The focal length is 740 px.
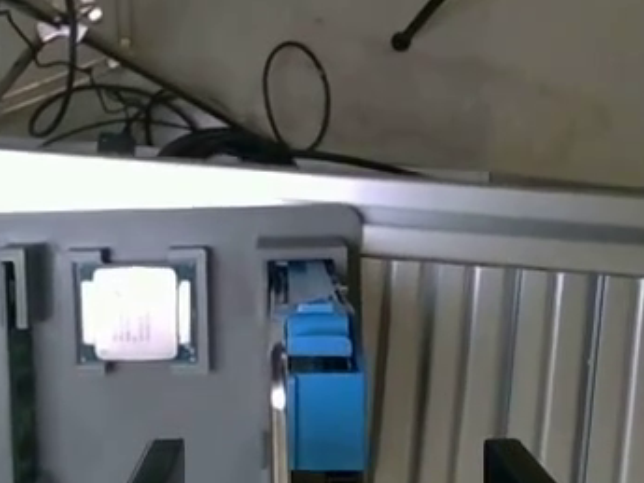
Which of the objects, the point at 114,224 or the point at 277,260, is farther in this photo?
the point at 114,224

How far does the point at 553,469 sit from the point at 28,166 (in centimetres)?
29.1

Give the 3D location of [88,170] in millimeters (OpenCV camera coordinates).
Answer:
(-110, -34, 340)

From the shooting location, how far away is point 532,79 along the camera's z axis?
1.159 m

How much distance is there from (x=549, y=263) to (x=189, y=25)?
89.0 centimetres

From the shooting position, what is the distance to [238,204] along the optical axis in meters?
0.344

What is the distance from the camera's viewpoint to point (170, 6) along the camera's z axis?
1.110 m

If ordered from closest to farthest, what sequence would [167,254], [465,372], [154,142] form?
[167,254], [465,372], [154,142]

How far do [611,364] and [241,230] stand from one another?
0.189 meters

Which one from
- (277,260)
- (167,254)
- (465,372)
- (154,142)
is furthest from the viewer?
(154,142)

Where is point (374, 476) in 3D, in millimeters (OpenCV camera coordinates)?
(25, 113, 366)

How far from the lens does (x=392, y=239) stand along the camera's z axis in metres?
0.353

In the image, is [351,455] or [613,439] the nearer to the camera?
[351,455]

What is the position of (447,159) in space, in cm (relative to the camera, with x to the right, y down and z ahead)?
(19.6, -13.1, 116.3)

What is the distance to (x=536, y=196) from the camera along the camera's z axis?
35.4cm

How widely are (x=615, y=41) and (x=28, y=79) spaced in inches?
35.04

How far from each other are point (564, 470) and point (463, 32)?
0.895m

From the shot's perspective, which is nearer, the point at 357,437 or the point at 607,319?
the point at 357,437

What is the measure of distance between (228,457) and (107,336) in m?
0.082

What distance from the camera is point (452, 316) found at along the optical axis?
0.360 m

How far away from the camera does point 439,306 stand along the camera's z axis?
14.12 inches

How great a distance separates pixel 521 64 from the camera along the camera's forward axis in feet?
3.789

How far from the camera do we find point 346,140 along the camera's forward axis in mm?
1148
